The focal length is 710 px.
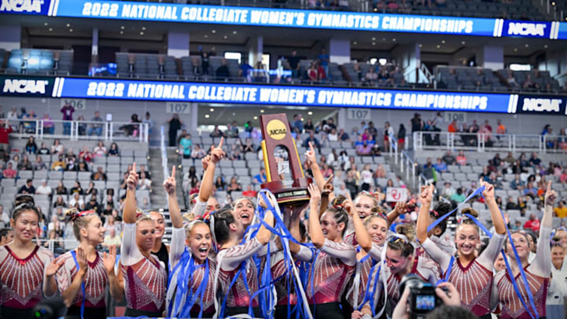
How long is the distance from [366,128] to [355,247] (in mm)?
18968

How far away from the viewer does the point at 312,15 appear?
86.2 ft

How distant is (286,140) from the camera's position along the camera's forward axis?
523cm

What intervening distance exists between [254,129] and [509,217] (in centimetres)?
958

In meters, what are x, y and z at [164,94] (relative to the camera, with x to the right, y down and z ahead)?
(-4.14, -2.25, 24.80)

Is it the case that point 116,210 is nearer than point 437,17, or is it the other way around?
point 116,210

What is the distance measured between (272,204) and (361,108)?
2268 cm

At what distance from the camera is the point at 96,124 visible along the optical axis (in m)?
22.4

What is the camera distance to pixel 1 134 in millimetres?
19984

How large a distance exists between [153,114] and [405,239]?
22.1m

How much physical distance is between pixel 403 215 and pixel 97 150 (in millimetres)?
8690

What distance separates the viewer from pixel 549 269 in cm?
584

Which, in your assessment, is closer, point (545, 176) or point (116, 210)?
point (116, 210)

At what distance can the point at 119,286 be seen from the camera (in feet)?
18.6

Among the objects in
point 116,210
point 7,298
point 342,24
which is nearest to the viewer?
point 7,298

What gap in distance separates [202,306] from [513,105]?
22851mm

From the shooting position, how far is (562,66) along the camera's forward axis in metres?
29.7

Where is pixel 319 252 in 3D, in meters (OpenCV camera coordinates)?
(0.29, 0.76, 5.84)

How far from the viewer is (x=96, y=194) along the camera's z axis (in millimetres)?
16484

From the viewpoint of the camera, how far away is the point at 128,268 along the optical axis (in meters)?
5.55

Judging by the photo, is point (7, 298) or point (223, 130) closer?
point (7, 298)

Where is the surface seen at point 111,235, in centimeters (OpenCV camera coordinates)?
(-319, 141, 1320)

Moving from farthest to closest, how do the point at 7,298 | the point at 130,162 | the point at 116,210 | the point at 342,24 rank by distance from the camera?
the point at 342,24 > the point at 130,162 > the point at 116,210 > the point at 7,298
